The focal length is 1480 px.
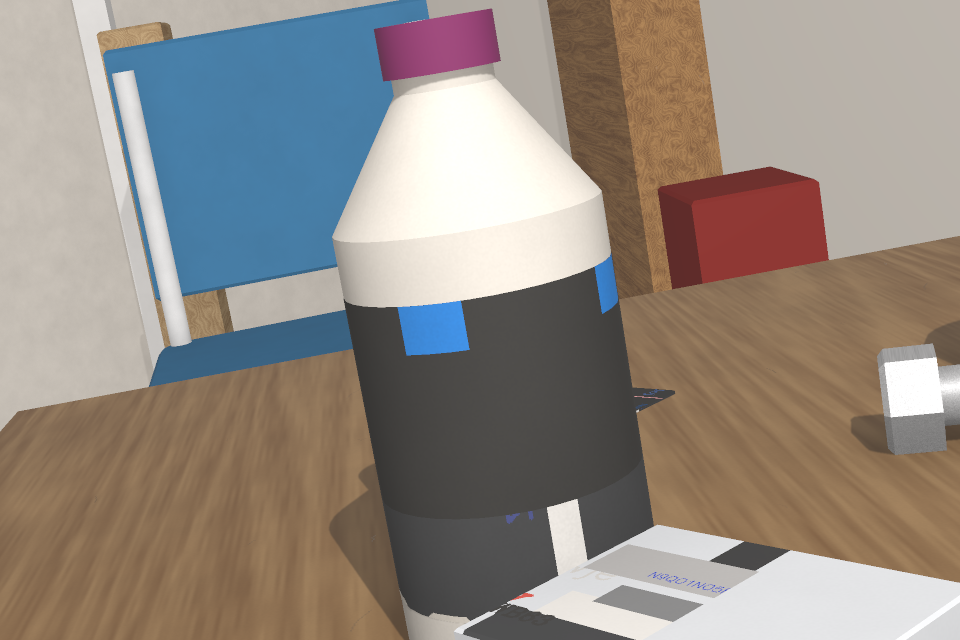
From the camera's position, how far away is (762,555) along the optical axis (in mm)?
342

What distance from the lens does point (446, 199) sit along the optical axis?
0.349 m

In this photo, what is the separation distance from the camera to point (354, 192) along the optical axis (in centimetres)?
37.0

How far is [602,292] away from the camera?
0.366 meters

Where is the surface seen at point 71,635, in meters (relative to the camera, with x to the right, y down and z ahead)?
(-0.124, 0.096, 0.449)

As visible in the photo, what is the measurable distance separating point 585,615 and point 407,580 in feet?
0.228

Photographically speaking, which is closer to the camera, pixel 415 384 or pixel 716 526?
pixel 415 384

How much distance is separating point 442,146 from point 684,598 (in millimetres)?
119

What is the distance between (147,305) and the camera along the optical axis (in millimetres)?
3151

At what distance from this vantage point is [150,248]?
1930 mm

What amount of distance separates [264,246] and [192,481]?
1.382 metres

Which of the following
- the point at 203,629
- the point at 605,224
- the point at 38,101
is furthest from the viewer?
the point at 38,101

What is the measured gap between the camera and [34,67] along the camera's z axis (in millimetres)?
3096

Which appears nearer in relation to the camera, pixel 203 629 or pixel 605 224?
pixel 605 224

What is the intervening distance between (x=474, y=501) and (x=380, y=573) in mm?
107

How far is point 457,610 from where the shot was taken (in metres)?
0.369

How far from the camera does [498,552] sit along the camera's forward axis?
361 mm

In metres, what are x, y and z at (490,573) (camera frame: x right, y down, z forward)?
(0.003, 0.062, 0.363)

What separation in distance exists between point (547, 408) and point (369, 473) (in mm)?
219

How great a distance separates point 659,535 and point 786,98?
3.300m

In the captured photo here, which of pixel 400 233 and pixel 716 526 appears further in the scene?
pixel 716 526

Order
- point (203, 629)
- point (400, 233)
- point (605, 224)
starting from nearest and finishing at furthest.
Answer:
point (400, 233)
point (605, 224)
point (203, 629)

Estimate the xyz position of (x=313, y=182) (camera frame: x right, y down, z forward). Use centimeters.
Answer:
(-21.9, -18.1, 195.2)
